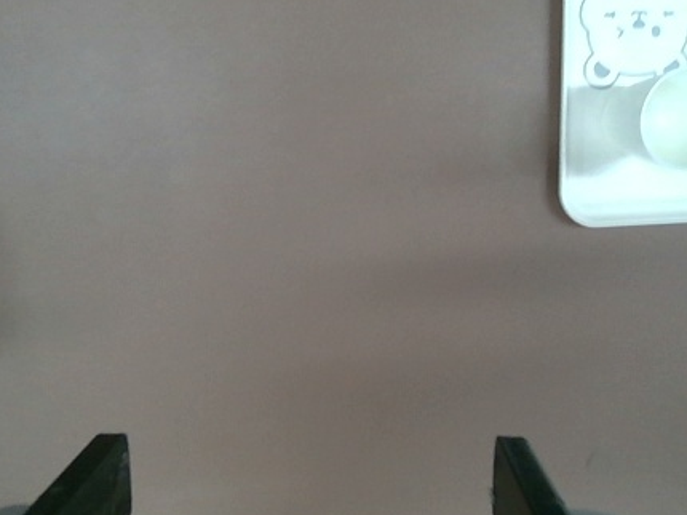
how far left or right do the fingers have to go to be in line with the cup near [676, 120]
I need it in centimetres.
26.2 centimeters to the right.
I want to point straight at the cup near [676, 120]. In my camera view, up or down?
Up.
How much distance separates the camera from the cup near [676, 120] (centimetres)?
47.5 centimeters.
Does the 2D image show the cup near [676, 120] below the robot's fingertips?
No.
